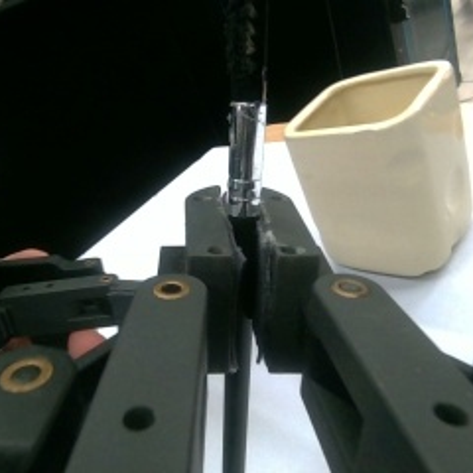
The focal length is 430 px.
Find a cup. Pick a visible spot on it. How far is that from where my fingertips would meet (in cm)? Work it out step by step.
Where the fingertips would meet: at (238, 261), depth ≈ 11.2 cm
Cup: at (375, 135), depth ≈ 21.4 cm
Forward = object depth - fingertip depth = 21.4 - 11.2 = 10.2 cm
Right of the fingertips ≈ 7.7 cm
Down from the fingertips ≈ -5.7 cm
Distance = sqrt(forward^2 + right^2 + down^2) = sqrt(10.2^2 + 7.7^2 + (-5.7)^2) = 14.0 cm
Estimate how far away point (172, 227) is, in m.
0.470
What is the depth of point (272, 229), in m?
0.090
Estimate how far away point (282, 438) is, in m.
0.220
